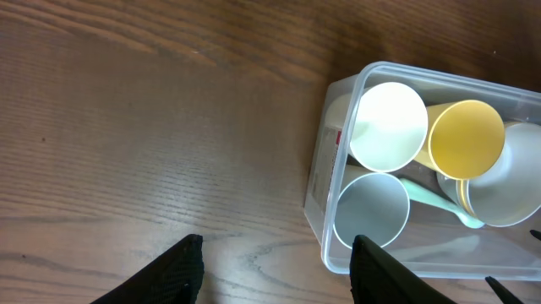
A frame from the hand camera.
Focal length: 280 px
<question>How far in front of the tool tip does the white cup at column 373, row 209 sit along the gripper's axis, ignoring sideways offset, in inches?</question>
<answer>6 in</answer>
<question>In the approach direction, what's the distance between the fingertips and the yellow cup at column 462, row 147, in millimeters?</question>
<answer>177 mm</answer>
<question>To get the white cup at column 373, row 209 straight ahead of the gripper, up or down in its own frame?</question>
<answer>Down</answer>
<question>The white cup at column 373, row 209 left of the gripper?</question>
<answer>Nope</answer>
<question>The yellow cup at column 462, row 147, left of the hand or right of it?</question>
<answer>Right</answer>
